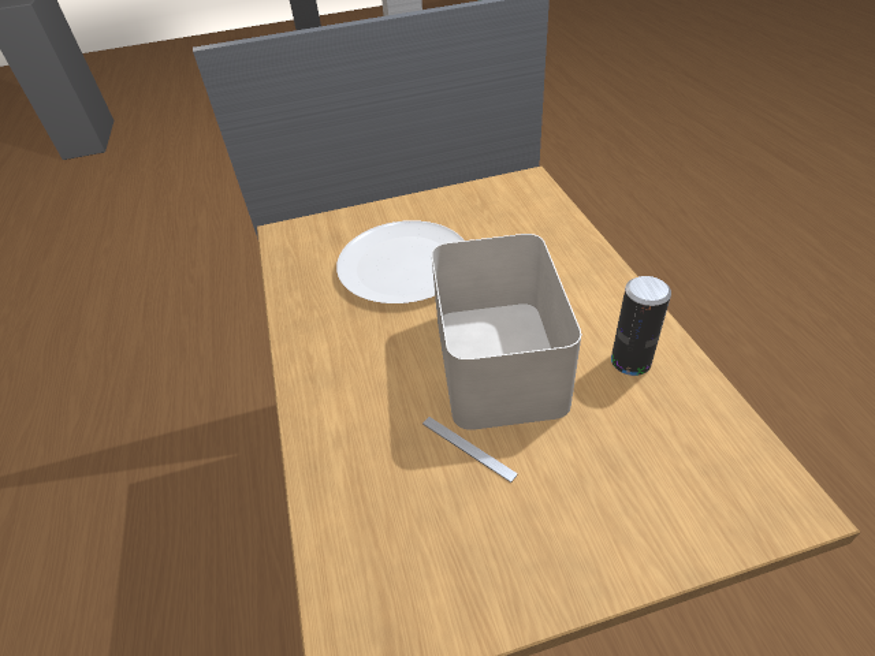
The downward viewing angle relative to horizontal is 44 degrees.
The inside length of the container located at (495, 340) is 21.7 cm.
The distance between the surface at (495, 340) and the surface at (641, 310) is 21.9 cm.
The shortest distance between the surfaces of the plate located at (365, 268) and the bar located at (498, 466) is 21.0 cm.
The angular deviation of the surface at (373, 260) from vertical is 90 degrees.
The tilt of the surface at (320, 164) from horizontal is 90 degrees.
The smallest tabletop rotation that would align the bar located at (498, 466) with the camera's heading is 46 degrees.
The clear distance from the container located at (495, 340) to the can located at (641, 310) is 7.1 cm.
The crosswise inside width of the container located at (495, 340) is 15.1 cm.
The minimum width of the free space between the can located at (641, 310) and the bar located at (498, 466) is 21.1 cm.
